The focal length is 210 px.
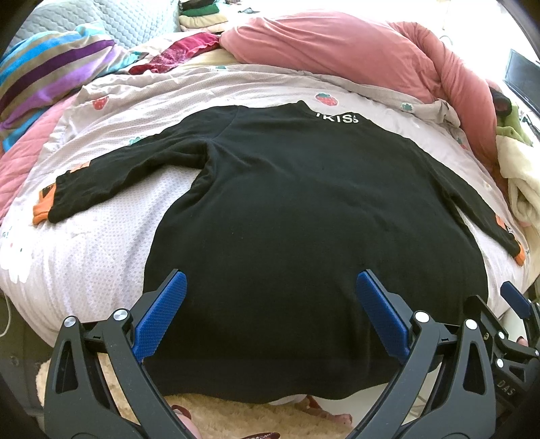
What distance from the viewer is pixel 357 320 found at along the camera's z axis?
147mm

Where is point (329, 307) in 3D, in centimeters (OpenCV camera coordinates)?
(4.8, 7.4, 15.2)

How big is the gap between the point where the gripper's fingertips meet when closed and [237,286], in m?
0.038

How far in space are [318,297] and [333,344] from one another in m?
0.043

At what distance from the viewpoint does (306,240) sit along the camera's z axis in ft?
0.609

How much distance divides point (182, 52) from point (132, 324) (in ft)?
3.093

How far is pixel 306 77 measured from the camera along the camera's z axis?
514 mm

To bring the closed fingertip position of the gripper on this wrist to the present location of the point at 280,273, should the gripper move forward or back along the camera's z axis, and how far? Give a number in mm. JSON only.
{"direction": "forward", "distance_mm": 33}

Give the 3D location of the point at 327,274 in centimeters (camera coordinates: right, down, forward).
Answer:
(4.9, 5.0, 16.8)

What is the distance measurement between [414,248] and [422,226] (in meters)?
0.045

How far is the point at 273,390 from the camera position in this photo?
0.370 feet

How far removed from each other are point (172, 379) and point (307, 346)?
0.356 feet

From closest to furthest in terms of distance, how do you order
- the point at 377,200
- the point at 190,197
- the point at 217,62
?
the point at 190,197
the point at 377,200
the point at 217,62

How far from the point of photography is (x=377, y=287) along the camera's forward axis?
0.089 metres

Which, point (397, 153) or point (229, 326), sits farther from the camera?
point (397, 153)

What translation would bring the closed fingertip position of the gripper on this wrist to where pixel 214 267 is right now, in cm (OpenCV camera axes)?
(-4.3, 0.6, 2.6)

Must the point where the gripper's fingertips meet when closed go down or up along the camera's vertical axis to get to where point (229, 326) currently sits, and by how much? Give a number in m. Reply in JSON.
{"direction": "down", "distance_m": 0.047}

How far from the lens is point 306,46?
0.435 m

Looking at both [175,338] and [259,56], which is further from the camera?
[259,56]

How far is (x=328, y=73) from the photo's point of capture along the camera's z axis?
0.489 metres

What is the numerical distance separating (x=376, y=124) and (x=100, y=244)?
1.637 feet

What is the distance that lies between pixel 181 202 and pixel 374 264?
0.626ft

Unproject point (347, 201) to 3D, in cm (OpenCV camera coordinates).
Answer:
(8.8, -1.6, 22.6)

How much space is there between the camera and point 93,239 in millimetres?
163

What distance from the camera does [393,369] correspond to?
4.76 inches

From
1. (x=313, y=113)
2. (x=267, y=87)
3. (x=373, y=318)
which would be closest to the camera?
(x=373, y=318)

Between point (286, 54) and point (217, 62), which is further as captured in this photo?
point (217, 62)
